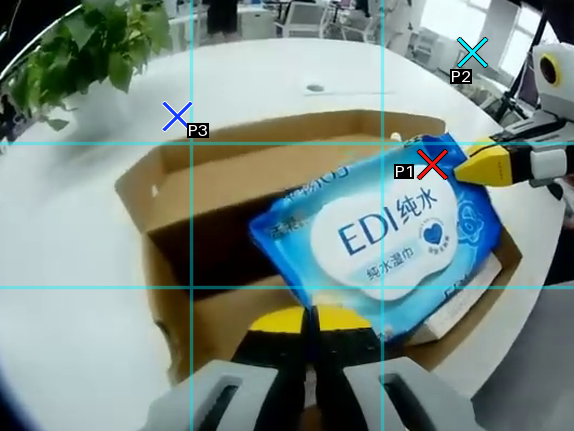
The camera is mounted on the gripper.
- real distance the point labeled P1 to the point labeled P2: 500 centimetres
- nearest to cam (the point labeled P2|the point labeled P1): the point labeled P1
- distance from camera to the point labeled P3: 37 centimetres
